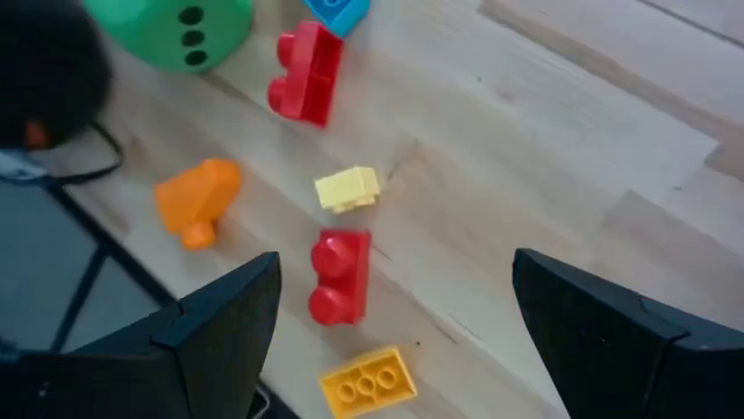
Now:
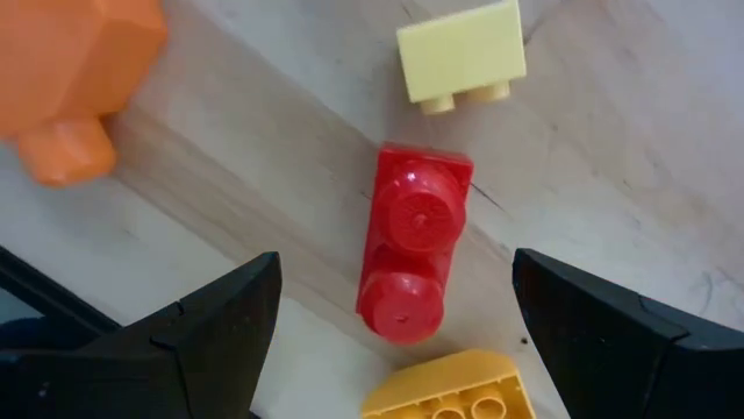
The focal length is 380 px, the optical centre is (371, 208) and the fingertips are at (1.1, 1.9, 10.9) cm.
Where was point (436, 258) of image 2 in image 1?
[342, 281]
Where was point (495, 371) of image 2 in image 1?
[388, 352]
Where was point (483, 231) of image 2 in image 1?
[383, 272]
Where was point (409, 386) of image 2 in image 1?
[346, 364]
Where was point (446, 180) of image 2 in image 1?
[342, 242]
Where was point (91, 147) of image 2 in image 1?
[205, 233]
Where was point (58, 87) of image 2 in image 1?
[196, 209]
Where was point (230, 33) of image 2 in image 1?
[270, 184]
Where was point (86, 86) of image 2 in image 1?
[206, 208]
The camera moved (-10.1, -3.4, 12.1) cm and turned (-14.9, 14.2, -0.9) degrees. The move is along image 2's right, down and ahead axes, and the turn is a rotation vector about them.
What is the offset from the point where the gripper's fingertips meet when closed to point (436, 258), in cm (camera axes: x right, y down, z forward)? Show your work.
Match in image 1: (342, 281)
Lens distortion: small
With the camera's turn undone = (342, 281) rotated by (14.9, -14.2, 0.9) degrees = (244, 181)
Disparity in x = 244 - 436 = -192 px
Pixels from centre = 244 - 371 = -127 px
Depth = (focal length * move right - pixels from centre * move ahead) / disparity = (380 * (-10.1) - (-127) * 12.1) / (-192) = (-3838 - (-1536.7)) / (-192) = -2301.3 / (-192) = 12.0 cm
Right of the camera = (x - centre x) * depth / focal length = (436 - 371) * 12.0 / 380 = 2.1 cm
Down from the camera = (y - centre y) * depth / focal length = (258 - 208) * 12.0 / 380 = 1.6 cm
Offset = (right, down, depth) - fingertips = (2.1, 1.6, 12.0) - (1.1, 1.9, 10.9) = (1.0, -0.3, 1.1) cm
Between the fingers? maybe
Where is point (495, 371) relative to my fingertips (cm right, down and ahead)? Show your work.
Match in image 1: (388, 352)
Lens distortion: small
With the camera's turn undone = (388, 352) rotated by (14.9, -14.2, 0.9) degrees = (293, 248)
Disparity in x = 293 - 495 = -202 px
Pixels from centre = 293 - 371 = -78 px
Depth = (focal length * move right - pixels from centre * move ahead) / disparity = (380 * (-10.1) - (-78) * 12.1) / (-202) = (-3838 - (-943.8)) / (-202) = -2894.2 / (-202) = 14.3 cm
Right of the camera = (x - centre x) * depth / focal length = (495 - 371) * 14.3 / 380 = 4.7 cm
Down from the camera = (y - centre y) * depth / focal length = (371 - 208) * 14.3 / 380 = 6.1 cm
Offset = (right, down, depth) - fingertips = (4.7, 6.1, 14.3) - (1.1, 1.9, 10.9) = (3.6, 4.2, 3.4) cm
Between the fingers? no
